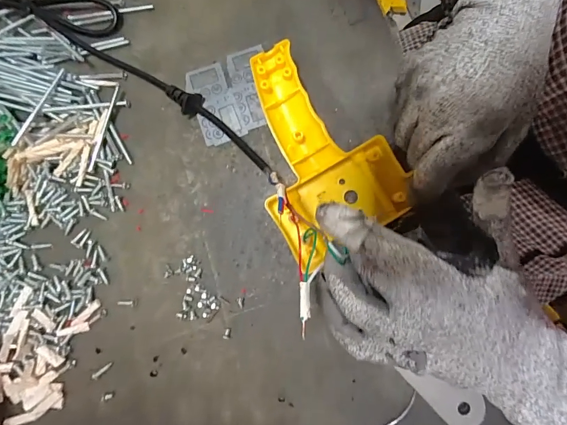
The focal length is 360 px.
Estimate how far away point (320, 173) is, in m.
0.256
